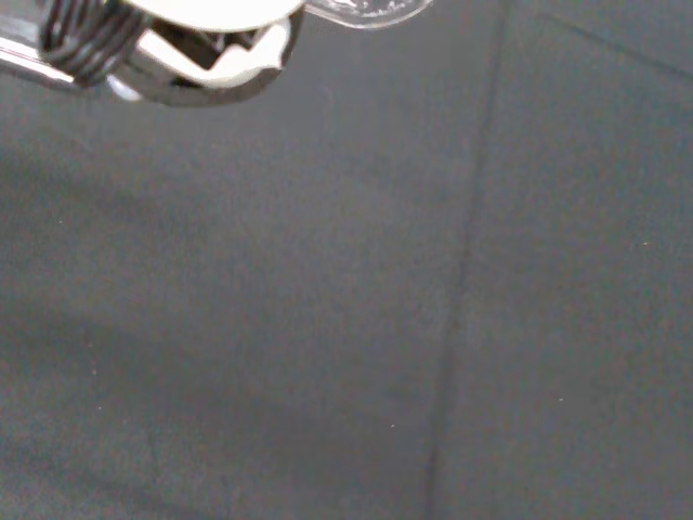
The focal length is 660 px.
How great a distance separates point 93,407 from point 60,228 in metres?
0.09

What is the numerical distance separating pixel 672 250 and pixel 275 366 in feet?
0.89

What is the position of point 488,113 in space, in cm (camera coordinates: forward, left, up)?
(43.8, -9.2, 9.8)

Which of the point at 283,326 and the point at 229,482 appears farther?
the point at 283,326

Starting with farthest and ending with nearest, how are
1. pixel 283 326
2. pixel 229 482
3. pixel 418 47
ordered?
pixel 418 47, pixel 283 326, pixel 229 482

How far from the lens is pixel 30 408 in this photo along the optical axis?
27.1cm

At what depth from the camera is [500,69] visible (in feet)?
1.52

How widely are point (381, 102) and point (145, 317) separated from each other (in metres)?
0.20

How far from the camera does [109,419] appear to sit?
0.28 meters

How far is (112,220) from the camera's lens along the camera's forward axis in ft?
1.05

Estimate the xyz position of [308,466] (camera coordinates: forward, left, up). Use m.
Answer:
(0.292, 0.018, -0.090)

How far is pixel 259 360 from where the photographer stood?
0.31 m

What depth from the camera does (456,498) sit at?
30.4 centimetres

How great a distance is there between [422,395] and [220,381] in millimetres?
98

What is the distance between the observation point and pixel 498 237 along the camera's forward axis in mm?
388

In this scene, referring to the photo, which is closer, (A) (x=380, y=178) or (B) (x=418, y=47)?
(A) (x=380, y=178)

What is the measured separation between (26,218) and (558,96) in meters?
0.35

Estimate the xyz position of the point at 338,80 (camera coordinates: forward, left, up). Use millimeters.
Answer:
(413, 7, 112)

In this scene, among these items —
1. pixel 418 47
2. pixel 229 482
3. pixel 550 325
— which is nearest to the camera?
pixel 229 482

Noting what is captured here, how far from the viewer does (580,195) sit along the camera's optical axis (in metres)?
0.42

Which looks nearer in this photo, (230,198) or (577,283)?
(230,198)

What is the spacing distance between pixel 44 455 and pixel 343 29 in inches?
12.20

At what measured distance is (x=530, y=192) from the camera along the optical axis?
414mm
